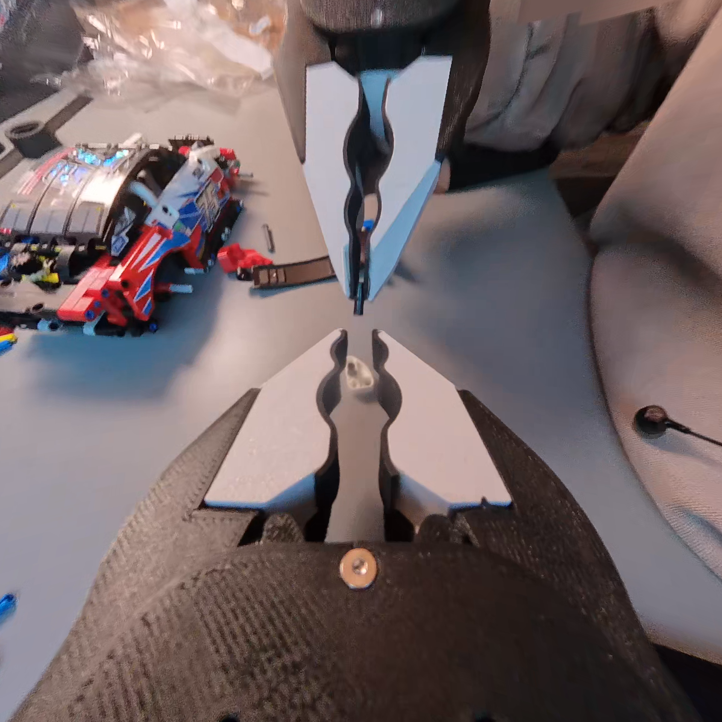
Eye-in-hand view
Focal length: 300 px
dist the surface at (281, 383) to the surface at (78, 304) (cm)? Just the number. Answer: 15.4
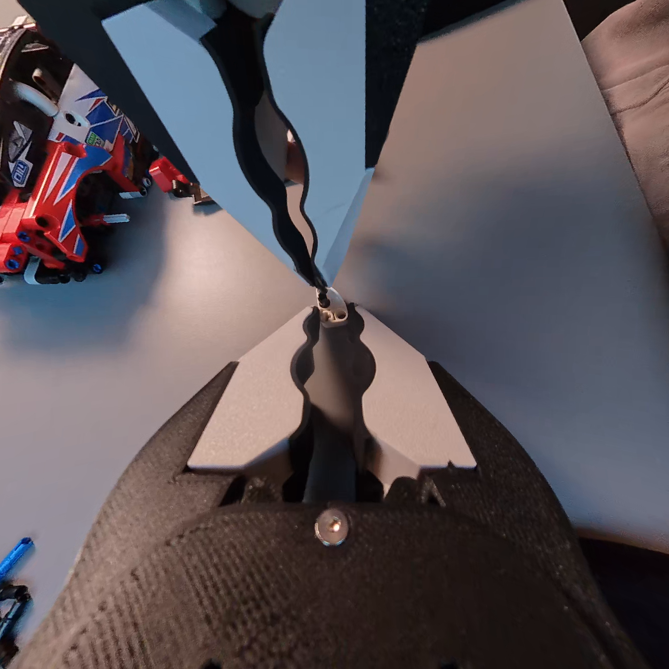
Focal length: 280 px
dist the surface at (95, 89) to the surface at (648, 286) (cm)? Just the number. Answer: 33.4
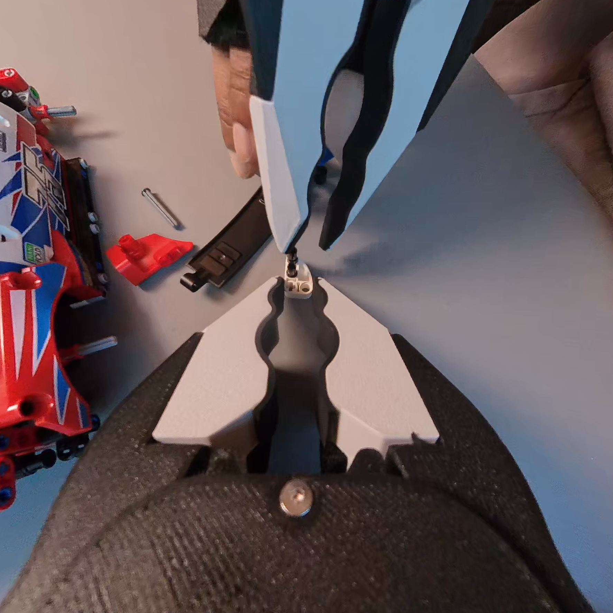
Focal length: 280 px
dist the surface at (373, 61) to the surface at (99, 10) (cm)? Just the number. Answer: 25.9
